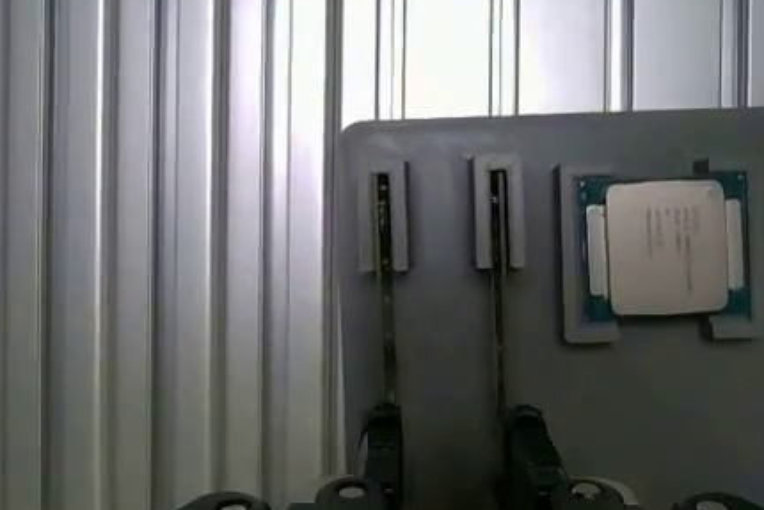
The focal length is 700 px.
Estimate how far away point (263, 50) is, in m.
0.252
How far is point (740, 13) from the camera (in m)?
0.244
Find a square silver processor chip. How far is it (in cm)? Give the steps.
Position in the image: (667, 226)
Endpoints: (664, 182), (671, 313)
Apparent size = sqrt((671 - 664)**2 + (313 - 182)**2) = 131 px
True size ~ 4.1 cm
Depth = focal length * true size / apparent size = 700 * 4.1 / 131 = 21.9 cm
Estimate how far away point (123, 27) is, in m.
0.254
